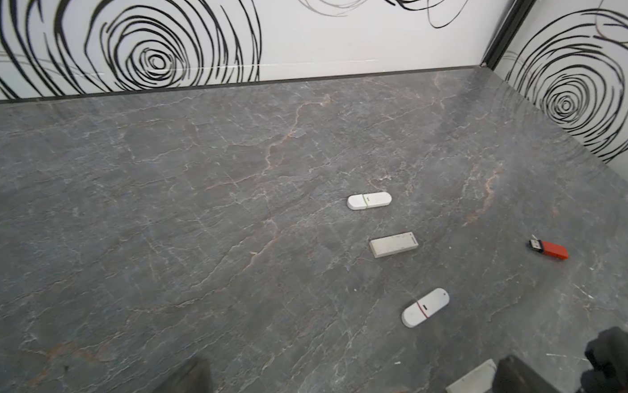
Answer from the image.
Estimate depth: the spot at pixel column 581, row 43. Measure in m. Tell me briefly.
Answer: The depth of the spot at pixel column 581, row 43 is 0.580 meters.
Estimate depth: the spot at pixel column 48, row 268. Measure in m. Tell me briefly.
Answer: The depth of the spot at pixel column 48, row 268 is 0.274 meters.
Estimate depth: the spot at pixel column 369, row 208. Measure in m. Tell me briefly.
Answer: The depth of the spot at pixel column 369, row 208 is 0.368 meters.
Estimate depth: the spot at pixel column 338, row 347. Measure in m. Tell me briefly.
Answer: The depth of the spot at pixel column 338, row 347 is 0.264 meters.
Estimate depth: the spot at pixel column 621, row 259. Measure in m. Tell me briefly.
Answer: The depth of the spot at pixel column 621, row 259 is 0.383 meters.
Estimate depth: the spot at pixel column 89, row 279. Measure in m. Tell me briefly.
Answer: The depth of the spot at pixel column 89, row 279 is 0.273 meters.
